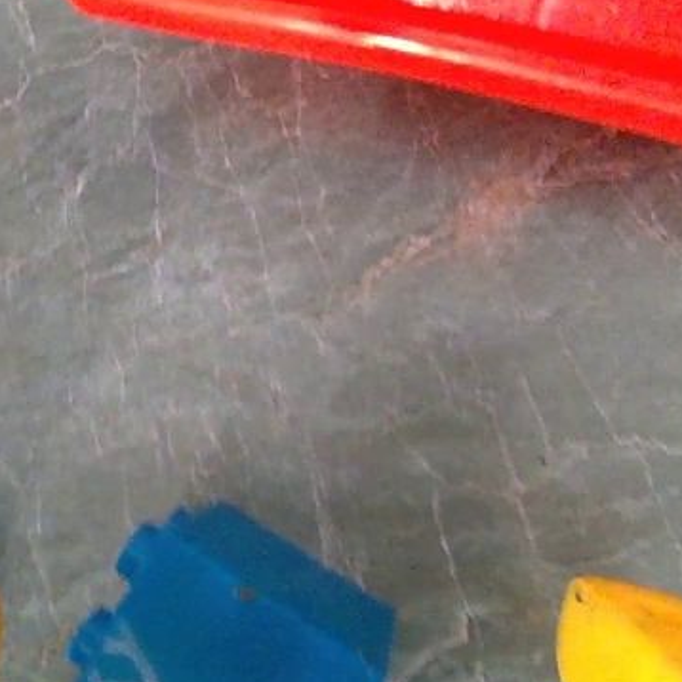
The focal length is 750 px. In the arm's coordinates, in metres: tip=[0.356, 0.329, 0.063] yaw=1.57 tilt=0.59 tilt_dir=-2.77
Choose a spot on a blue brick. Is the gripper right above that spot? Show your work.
Blue brick: at (235, 656)
Where the gripper would land: (310, 580)
Error right in the picture ≈ -0.009 m
Error up in the picture ≈ -0.009 m
Picture right, in the arm's axes = (cos(yaw), sin(yaw)) = (cos(1.57), sin(1.57)) = (0.001, 1.000)
Picture up, in the arm's axes = (-sin(yaw), cos(yaw)) = (-1.000, 0.001)
Move = error right * picture right + error up * picture up = -0.009 * (0.001, 1.000) + (-0.009) * (-1.000, 0.001) = (0.009, -0.009) m
New position = tip + move = (0.356, 0.329) + (0.009, -0.009) = (0.365, 0.320) m
Distance to move = sqrt(0.009^2 + (-0.009)^2) = 0.013 m
Lined up (within 0.02 m)? 0.013 < 0.02, so yes
